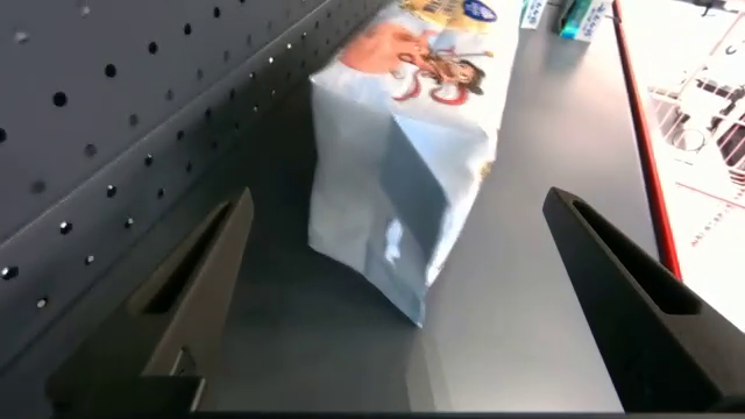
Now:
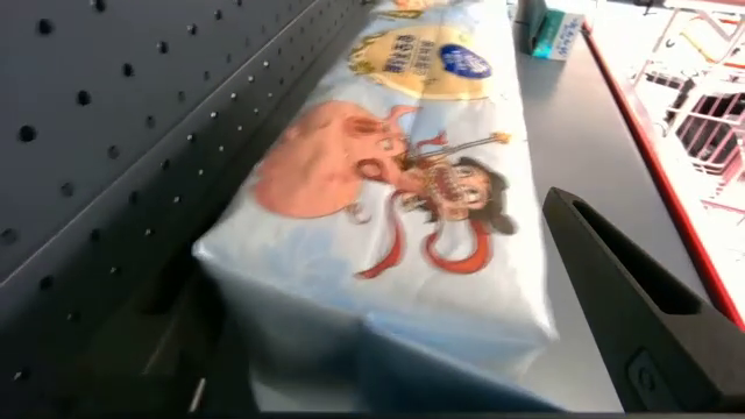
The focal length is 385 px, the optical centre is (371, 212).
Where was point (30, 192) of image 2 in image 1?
[183, 69]
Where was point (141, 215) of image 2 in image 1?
[235, 107]
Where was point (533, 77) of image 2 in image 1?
[557, 54]
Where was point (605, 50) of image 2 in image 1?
[631, 37]
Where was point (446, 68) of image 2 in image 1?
[465, 12]
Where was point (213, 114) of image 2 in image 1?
[288, 45]
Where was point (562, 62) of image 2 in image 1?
[587, 43]
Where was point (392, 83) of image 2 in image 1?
[427, 18]
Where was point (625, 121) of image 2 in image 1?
[630, 99]
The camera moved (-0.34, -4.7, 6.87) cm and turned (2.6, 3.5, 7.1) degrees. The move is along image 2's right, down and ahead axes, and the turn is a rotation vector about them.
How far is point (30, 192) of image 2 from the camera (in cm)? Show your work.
Same point in image 1: (183, 69)
Lens distortion: small
With the camera's turn undone = (183, 69) rotated by (-2.6, -3.5, -7.1) degrees = (140, 110)
Disparity in x = 140 − 30 = 110 px
Pixels from centre = 140 − 371 = -231 px
Depth = (focal length × move right − pixels from centre × move ahead) ÷ disparity = (385 × (-0.34) − (-231) × 6.87) ÷ 110 = (-130.9 − (-1586.97)) ÷ 110 = 1456.07 ÷ 110 = 13.2 cm
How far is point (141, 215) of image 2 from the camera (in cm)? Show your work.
Same point in image 1: (235, 107)
Lens distortion: small
With the camera's turn undone = (235, 107) rotated by (-2.6, -3.5, -7.1) degrees = (198, 142)
Disparity in y = 142 − 215 = -73 px
Pixels from centre = 142 − 212 = -70 px
Depth = (focal length × move down − pixels from centre × move ahead) ÷ disparity = (385 × (-4.7) − (-70) × 6.87) ÷ (-73) = (-1809.5 − (-480.9)) ÷ (-73) = -1328.6 ÷ (-73) = 18.2 cm
